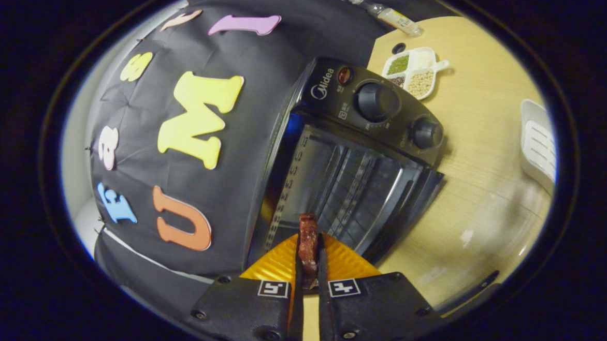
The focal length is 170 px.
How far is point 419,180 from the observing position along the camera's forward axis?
0.157m

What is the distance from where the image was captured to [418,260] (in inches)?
5.49

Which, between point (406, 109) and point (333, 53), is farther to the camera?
point (333, 53)

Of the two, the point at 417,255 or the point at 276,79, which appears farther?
the point at 276,79

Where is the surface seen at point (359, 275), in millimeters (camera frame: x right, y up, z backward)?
(31, -70, -73)

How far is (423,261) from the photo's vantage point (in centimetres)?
13.1

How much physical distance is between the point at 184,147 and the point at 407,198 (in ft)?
2.111

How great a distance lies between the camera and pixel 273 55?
0.438 metres

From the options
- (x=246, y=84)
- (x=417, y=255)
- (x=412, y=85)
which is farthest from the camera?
(x=246, y=84)

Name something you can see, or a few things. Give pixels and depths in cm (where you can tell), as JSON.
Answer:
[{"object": "white slotted container", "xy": [538, 144]}, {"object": "white divided dish", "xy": [415, 72], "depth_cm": 19.7}, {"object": "black toaster oven", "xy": [358, 151]}, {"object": "small bottle", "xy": [389, 15]}, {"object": "wooden table", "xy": [482, 151]}, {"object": "wire rack", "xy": [348, 187]}]

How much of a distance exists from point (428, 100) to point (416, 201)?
7.57 inches

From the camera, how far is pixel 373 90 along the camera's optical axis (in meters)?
0.096

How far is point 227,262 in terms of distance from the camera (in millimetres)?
547

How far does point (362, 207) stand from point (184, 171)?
0.582 meters

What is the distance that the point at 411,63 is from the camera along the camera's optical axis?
204mm

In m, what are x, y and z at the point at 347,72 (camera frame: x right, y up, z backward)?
(0.031, 0.081, -0.096)

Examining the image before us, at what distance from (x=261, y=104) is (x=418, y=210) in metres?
0.518

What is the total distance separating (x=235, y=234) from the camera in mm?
541
